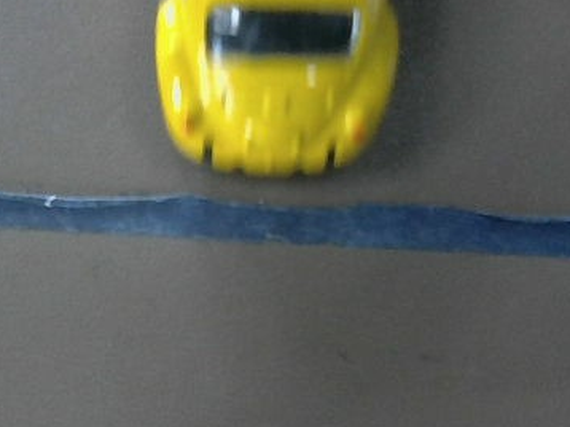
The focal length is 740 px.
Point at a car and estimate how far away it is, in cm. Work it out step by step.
Position in the image: (277, 31)
Edges: (156, 18), (395, 18)
Apparent size = 395 - 156 = 239 px
Physical size: about 4.6 cm
Depth = focal length * physical size / apparent size = 740 * 4.6 / 239 = 14.2 cm
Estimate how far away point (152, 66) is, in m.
0.161
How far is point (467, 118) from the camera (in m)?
0.158
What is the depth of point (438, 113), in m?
0.158
